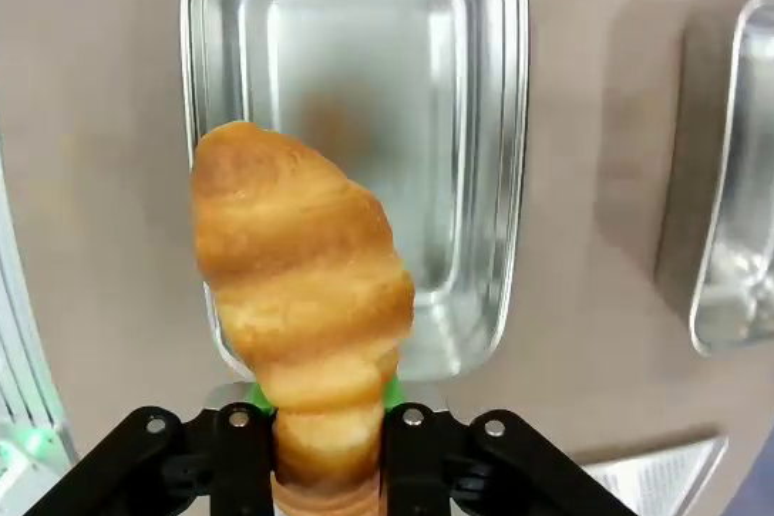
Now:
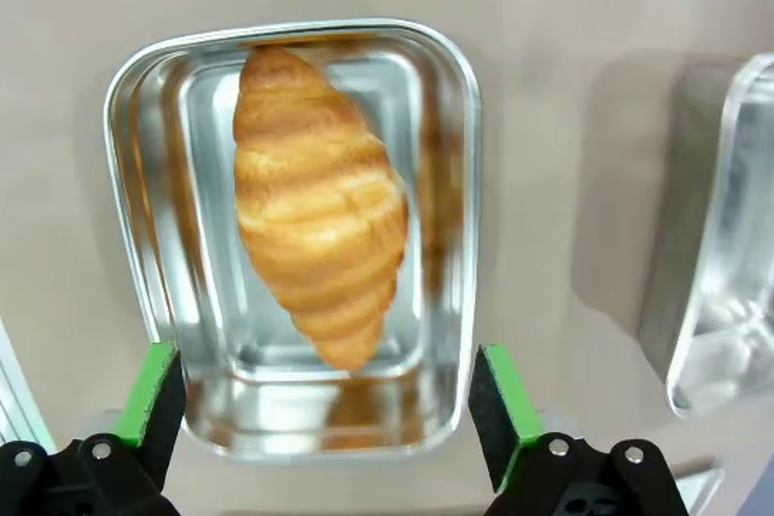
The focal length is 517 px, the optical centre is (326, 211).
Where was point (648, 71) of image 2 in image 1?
[661, 22]
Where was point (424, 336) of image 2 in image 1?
[458, 259]
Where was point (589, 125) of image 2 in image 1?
[611, 65]
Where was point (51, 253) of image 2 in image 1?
[83, 169]
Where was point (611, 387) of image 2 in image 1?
[627, 332]
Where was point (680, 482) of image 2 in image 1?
[688, 445]
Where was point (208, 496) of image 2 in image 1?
hidden
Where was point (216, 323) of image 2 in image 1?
hidden
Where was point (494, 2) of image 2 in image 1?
out of view
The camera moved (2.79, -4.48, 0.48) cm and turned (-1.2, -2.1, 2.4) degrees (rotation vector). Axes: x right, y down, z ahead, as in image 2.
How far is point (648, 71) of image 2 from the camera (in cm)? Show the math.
In image 1: (661, 22)
Lens distortion: too large to triangulate
Depth ≈ 20.3 cm
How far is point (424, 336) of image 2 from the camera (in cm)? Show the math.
In image 1: (458, 259)
Lens distortion: small
With the camera's turn undone = (458, 259) rotated by (1.2, 2.1, -2.4) degrees = (480, 243)
Disparity in y = 243 - 336 = -93 px
Pixels from centre = 243 - 211 = 32 px
Depth = (focal length * move down - pixels from centre * move ahead) / disparity = (517 * (-4.48) - 32 * 0.48) / (-93) = (-2316.16 - 15.36) / (-93) = -2331.52 / (-93) = 25.1 cm
